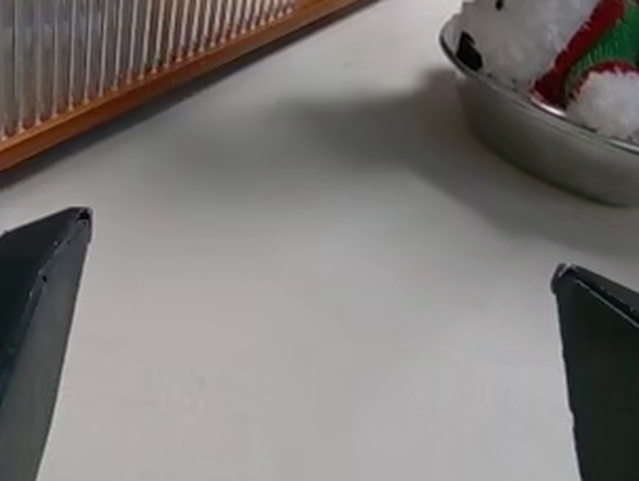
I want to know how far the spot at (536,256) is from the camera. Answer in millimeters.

Approximately 322 millimeters.

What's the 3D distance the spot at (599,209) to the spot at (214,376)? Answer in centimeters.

approx 19.7 centimeters

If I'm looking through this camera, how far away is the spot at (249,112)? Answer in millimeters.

Approximately 358 millimeters.

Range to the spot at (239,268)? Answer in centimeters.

27.9 centimeters.

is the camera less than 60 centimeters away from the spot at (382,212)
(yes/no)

Yes.

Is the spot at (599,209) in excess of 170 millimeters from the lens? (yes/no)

Yes.

